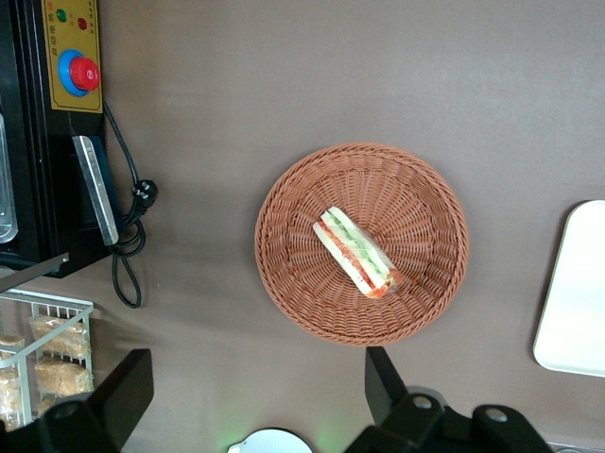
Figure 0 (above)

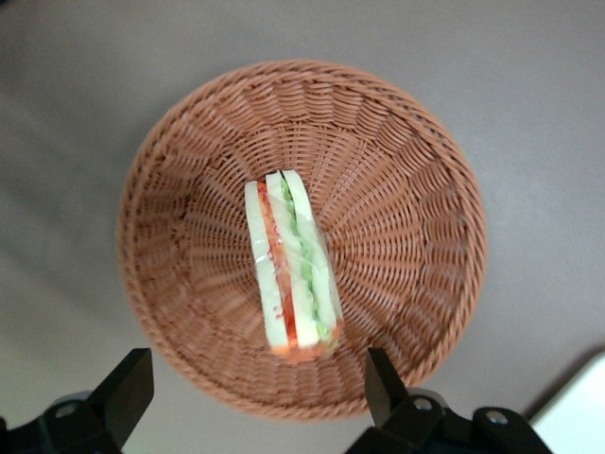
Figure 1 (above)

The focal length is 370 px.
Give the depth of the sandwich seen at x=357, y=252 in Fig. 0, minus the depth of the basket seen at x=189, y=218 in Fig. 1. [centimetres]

14.0 cm

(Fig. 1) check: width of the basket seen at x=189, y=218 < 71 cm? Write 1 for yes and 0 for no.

1

